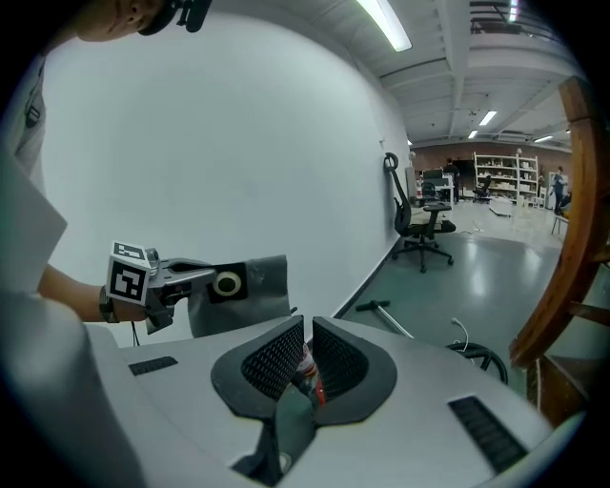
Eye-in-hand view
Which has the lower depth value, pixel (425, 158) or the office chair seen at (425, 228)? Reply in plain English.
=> Closer: the office chair seen at (425, 228)
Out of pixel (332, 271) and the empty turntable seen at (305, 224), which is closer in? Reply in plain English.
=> I don't see the empty turntable anywhere in the frame.
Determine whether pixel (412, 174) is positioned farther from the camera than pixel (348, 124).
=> Yep.
